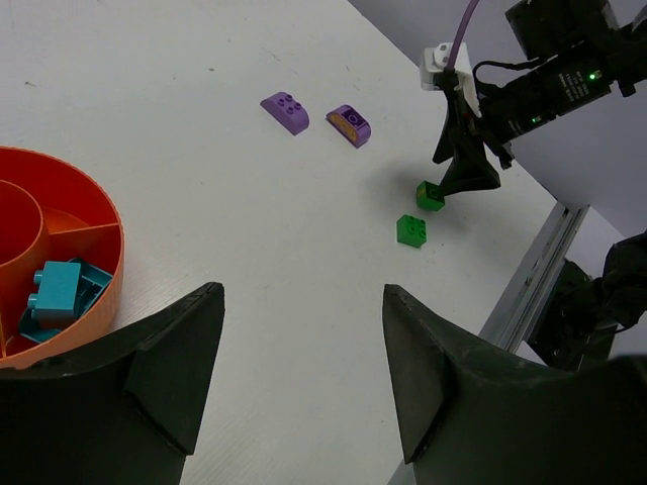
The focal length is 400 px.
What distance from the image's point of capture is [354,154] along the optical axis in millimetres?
552

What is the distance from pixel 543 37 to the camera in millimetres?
361

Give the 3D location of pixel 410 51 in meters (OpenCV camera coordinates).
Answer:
(0.190, -0.390, 0.787)

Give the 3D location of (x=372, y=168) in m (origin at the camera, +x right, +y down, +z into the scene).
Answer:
(0.079, -0.109, 0.552)

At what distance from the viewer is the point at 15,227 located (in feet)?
0.833

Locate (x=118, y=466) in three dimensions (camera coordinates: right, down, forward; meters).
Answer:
(-0.038, 0.043, 0.076)

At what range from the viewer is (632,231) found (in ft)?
2.343

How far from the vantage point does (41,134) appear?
0.385m

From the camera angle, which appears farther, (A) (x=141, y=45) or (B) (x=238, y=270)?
(A) (x=141, y=45)

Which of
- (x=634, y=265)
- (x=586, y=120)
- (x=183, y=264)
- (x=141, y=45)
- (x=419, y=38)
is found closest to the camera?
(x=183, y=264)

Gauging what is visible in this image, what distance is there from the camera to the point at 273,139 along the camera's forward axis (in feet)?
1.653

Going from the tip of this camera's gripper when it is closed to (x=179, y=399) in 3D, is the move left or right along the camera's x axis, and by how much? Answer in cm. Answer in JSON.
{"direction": "left", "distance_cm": 3.1}

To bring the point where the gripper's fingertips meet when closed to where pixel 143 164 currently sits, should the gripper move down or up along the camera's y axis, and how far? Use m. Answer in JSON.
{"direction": "up", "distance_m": 0.103}

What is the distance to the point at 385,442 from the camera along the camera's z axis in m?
0.374

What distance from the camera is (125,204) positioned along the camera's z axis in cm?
38.5

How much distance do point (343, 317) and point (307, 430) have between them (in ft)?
0.387

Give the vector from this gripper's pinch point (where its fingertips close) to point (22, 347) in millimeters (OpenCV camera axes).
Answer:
(-181, 47, 100)

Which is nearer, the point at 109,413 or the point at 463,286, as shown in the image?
the point at 109,413

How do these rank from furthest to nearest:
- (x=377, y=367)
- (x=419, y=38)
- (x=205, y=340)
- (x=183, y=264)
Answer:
1. (x=419, y=38)
2. (x=377, y=367)
3. (x=183, y=264)
4. (x=205, y=340)

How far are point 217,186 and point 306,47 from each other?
1.081ft

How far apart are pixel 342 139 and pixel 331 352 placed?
0.301 m

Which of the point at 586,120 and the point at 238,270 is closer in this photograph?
the point at 238,270

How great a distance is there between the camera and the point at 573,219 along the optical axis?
702mm

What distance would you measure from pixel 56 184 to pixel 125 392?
0.929ft

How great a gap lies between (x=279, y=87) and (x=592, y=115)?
0.528m

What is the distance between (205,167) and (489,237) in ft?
1.345

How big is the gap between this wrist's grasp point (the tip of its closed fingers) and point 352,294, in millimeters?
295
